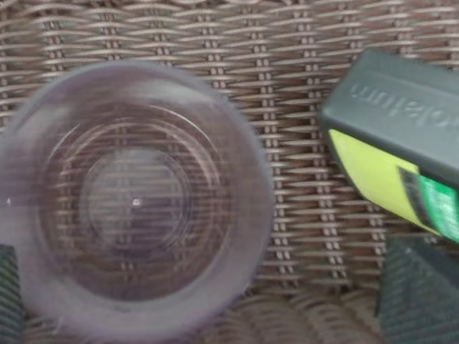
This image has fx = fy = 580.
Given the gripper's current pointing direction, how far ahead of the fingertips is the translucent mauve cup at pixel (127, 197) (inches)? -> 4.1 in
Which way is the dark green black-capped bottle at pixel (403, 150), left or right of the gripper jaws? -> Right
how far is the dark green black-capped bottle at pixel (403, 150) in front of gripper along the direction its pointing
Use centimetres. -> 6.7 cm
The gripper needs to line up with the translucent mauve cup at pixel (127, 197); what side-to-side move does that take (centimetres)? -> Left: 2.6 cm
